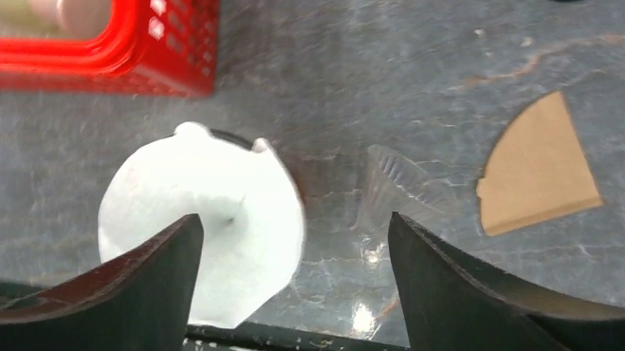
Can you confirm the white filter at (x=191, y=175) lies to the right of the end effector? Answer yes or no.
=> No.
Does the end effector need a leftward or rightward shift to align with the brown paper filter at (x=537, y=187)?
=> Right.
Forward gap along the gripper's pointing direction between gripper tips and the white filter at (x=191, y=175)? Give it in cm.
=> About 5.1 centimetres.
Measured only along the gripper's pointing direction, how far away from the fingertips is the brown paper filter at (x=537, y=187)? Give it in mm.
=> About 161 millimetres.
